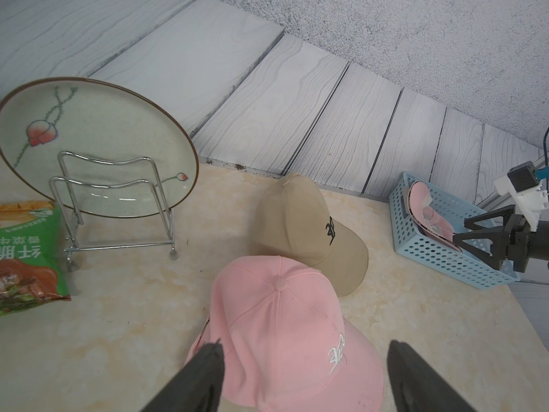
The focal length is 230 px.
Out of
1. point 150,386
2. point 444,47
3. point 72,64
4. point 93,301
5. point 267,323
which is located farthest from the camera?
point 444,47

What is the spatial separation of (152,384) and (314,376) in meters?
0.183

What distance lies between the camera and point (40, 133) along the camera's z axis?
0.241m

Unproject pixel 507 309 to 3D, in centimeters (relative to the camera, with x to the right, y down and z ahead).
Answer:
(58.3, 24.0, 50.3)

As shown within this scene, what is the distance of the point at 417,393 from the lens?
6.2 centimetres

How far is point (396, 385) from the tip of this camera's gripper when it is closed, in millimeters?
38

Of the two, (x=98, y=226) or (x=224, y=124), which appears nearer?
(x=98, y=226)

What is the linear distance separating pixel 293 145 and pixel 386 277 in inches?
12.69

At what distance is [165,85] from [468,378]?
2.292 ft

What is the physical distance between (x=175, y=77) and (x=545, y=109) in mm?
771

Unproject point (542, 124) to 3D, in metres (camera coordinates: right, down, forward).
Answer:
(0.644, -0.186, 0.497)

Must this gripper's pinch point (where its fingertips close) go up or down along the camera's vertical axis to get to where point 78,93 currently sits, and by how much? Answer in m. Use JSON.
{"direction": "up", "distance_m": 0.146}

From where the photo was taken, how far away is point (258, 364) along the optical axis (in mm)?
226

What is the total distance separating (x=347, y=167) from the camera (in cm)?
54.8

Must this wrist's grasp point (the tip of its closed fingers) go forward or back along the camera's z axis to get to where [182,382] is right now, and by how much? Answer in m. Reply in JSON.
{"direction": "back", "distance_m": 0.022}

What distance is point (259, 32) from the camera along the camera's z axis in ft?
1.187

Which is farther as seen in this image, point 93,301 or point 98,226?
point 98,226

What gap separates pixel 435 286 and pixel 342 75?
0.462m

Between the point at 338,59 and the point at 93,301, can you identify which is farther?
the point at 338,59

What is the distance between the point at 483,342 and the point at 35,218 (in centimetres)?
77.3

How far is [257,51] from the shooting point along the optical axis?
1.228 feet

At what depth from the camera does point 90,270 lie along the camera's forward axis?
319 millimetres

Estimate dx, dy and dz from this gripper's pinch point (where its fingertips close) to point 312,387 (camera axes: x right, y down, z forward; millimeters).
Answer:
(31, 131, 149)

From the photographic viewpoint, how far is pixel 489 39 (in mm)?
381

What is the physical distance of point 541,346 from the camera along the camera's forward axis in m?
0.467

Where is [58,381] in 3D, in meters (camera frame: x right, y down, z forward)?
(-0.217, 0.167, 0.250)

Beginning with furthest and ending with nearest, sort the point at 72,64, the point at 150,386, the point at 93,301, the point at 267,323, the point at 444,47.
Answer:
the point at 444,47, the point at 72,64, the point at 93,301, the point at 150,386, the point at 267,323
